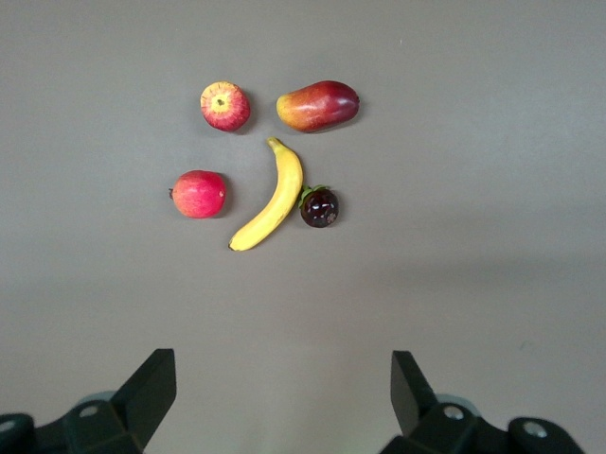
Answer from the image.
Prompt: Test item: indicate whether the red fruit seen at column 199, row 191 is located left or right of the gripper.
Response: left

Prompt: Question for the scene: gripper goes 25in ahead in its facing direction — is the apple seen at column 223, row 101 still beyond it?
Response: No.

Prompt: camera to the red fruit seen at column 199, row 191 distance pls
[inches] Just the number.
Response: 21.3

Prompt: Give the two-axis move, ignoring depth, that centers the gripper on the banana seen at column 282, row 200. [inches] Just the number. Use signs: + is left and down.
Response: 1.0, -2.9

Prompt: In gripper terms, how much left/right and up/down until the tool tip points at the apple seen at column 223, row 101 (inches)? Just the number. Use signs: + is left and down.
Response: 4.2, -8.5

